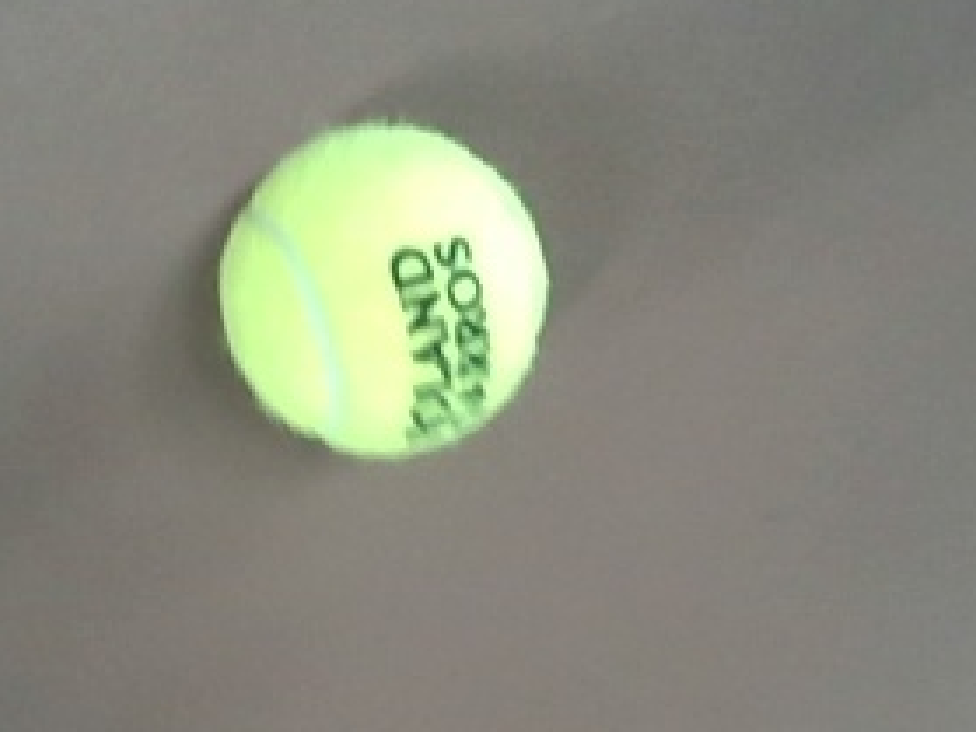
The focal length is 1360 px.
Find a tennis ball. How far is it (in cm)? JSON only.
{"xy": [386, 260], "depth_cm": 25.9}
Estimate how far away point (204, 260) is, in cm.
31.2
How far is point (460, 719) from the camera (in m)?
0.354
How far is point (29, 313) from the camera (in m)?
0.309
